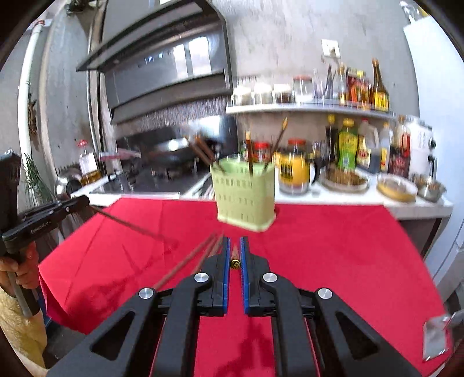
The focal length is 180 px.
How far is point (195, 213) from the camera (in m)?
0.492
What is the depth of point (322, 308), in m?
0.051
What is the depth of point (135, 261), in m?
0.327
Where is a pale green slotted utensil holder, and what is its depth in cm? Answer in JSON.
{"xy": [243, 197], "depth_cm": 38.3}
